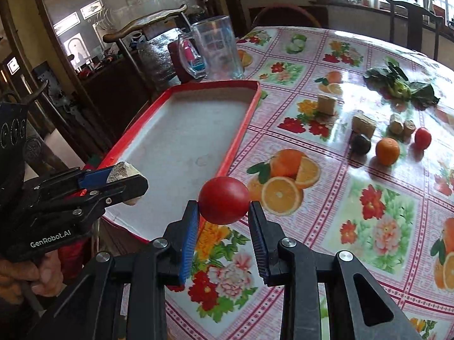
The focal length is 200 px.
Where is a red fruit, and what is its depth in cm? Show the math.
Location: (223, 198)
Opposite edges: (198, 200), (249, 200)
Span in pixels = 249 - 198 = 51 px
True span: about 3.1 cm
Depth = focal length * true span / span in pixels = 200 * 3.1 / 51 = 12.2 cm
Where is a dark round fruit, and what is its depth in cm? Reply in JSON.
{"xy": [360, 144], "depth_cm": 19.1}
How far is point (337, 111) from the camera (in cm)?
26.1
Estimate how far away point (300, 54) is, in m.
0.390
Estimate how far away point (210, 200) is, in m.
0.113
